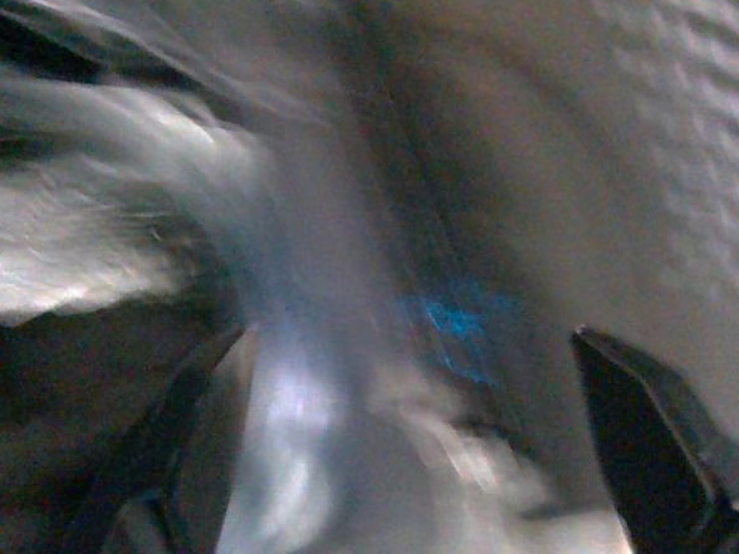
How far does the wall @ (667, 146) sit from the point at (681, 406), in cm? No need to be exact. 18
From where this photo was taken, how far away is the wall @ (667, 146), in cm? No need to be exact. 22
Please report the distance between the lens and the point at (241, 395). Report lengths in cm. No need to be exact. 10
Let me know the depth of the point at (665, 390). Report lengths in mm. 82
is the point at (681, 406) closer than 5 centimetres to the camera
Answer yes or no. no
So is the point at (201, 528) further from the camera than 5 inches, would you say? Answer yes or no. no
